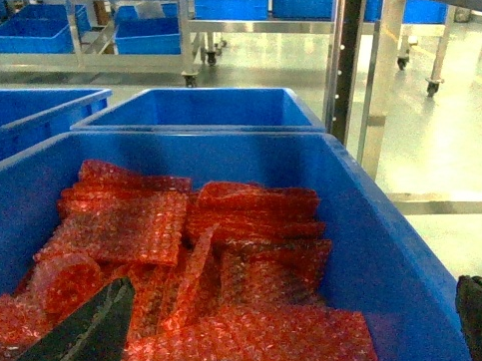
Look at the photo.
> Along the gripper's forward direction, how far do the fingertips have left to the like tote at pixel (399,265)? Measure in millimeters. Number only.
108
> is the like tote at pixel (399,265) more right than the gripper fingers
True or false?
True
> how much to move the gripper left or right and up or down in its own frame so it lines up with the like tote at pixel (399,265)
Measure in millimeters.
72 right; 76 down
